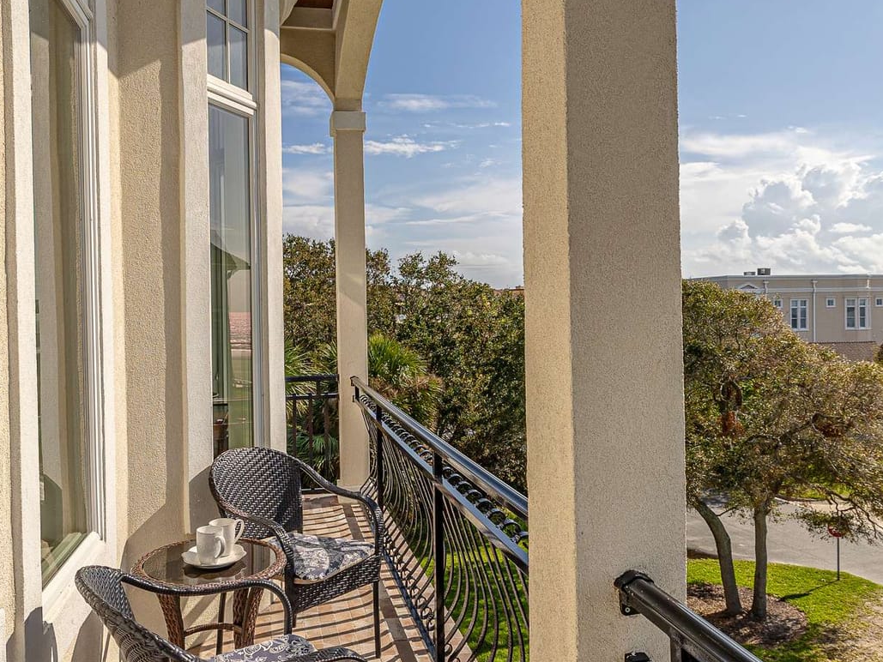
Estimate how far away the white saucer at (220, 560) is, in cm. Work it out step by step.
Endpoints: (181, 557), (246, 555)
Physical size ≈ 21.3 cm
Size in the image = sqrt((246 - 181)^2 + (557 - 555)^2) = 65 px
Focal length ≈ 750 px
Depth = focal length * physical size / size in the image = 750 * 21.3 / 65 = 245.8 cm
